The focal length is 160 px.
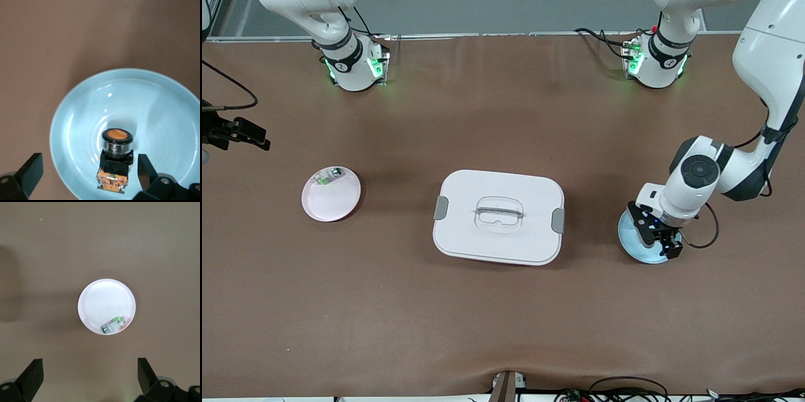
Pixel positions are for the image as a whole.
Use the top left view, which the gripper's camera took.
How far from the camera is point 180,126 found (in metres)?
0.177

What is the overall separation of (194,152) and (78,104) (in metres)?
0.143

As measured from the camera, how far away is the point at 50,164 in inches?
9.04

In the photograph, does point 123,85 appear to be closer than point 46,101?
Yes

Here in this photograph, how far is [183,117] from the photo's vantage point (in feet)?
0.567

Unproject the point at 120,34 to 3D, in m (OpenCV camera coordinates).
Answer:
(0.023, -0.072, 0.179)

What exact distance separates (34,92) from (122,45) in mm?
126

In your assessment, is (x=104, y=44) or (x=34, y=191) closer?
(x=104, y=44)

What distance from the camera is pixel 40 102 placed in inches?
8.40

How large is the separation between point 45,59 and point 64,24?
0.046 meters

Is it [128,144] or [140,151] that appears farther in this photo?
[140,151]

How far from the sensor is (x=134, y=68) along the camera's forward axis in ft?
0.600

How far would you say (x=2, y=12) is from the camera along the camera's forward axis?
0.199 m

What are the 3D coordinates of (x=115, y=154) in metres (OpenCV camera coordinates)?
(0.017, 0.058, 0.173)

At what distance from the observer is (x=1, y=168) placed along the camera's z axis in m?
0.248

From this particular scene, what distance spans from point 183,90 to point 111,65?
81 mm

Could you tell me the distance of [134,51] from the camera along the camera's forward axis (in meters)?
0.180
